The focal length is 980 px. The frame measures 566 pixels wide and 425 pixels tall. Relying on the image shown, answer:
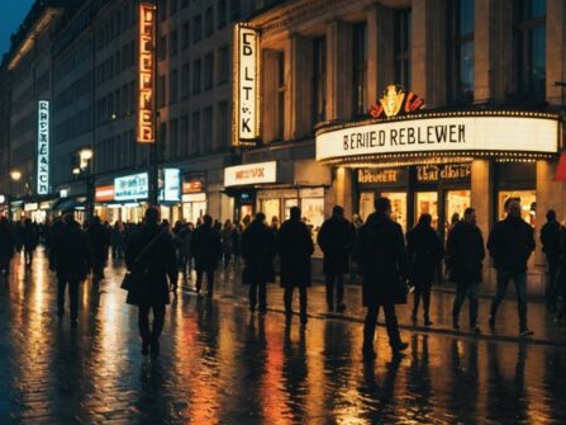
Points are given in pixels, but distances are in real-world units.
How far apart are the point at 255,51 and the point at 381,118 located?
481 inches

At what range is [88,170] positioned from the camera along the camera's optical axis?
68.8m

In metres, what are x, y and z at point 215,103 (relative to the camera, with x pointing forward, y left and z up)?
(44.15, 3.02, 4.90)

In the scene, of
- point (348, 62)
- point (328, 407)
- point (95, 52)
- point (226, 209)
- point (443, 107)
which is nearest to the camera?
point (328, 407)

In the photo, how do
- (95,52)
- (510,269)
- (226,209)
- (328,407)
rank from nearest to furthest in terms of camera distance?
1. (328,407)
2. (510,269)
3. (226,209)
4. (95,52)

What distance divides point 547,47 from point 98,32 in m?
50.4

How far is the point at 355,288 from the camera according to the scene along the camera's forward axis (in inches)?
960

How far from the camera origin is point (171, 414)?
836 centimetres

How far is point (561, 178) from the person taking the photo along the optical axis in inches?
831

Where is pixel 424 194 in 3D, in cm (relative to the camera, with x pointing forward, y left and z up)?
(2751, -396, 50)

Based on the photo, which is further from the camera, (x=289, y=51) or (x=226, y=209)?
(x=226, y=209)

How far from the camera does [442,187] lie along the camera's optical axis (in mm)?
26529

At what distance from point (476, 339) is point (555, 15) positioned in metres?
10.8

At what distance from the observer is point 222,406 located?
28.7 feet

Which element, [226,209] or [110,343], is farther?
[226,209]

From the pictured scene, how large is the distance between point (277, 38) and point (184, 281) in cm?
1228

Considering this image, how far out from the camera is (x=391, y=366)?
37.5 feet

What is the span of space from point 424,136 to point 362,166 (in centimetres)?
625

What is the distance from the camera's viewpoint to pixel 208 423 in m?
8.01

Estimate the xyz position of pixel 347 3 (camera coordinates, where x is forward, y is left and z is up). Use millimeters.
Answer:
(30745, -2017, 6530)

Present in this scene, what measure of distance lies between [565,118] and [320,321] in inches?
347

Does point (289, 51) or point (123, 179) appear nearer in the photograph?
point (289, 51)

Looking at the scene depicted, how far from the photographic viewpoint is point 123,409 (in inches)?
337
